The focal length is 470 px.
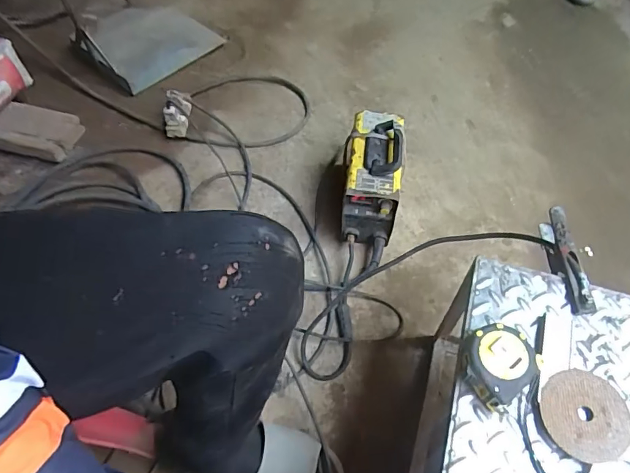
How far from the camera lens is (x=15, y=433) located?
31.8cm

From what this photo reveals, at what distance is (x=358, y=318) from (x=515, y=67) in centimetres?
87.5

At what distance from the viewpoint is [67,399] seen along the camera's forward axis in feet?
1.20

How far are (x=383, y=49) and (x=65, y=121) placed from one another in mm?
865

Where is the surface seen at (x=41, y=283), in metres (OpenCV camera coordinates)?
(-0.179, 0.031, 0.329)

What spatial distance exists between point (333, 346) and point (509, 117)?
0.76 meters

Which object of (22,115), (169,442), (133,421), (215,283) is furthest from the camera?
(22,115)

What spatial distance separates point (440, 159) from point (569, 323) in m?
0.65

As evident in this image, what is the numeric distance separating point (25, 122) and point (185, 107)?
1.063 feet

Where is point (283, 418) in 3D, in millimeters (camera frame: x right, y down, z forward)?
(-50, 306, 793)

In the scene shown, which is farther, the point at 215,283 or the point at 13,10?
the point at 13,10

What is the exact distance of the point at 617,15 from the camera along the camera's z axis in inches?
54.45

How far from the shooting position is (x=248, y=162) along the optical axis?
108.1 centimetres

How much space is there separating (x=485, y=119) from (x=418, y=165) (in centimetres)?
23.8

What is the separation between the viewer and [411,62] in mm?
1294

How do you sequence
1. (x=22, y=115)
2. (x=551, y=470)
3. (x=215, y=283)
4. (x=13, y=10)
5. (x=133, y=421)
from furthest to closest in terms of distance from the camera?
(x=13, y=10) → (x=22, y=115) → (x=133, y=421) → (x=551, y=470) → (x=215, y=283)

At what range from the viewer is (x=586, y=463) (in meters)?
0.46

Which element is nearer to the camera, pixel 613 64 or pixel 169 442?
pixel 169 442

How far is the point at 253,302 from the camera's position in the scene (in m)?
0.34

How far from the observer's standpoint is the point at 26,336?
0.33 metres

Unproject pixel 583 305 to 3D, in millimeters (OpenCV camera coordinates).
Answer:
(340, 87, 558)

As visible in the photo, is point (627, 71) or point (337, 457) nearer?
point (337, 457)

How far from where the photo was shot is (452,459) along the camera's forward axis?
0.48 meters
